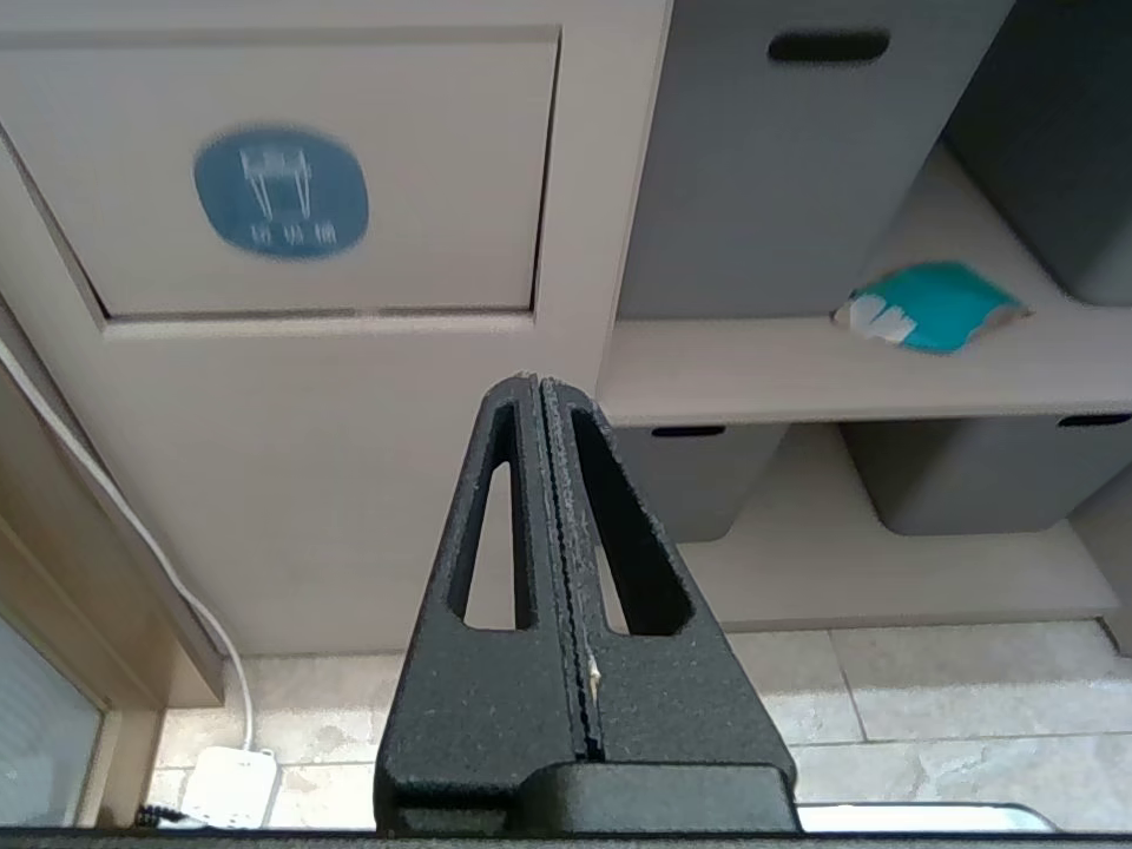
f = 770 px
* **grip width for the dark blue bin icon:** 10.0 cm.
